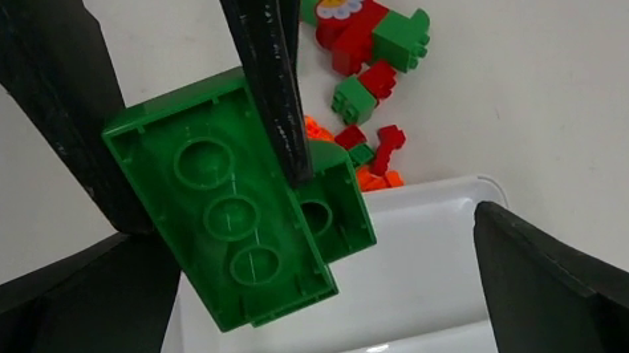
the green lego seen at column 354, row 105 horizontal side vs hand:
right
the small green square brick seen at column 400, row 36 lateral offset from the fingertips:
50 mm to the right
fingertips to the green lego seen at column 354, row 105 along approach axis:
223 mm
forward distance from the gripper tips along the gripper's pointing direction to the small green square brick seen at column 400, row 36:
275 mm
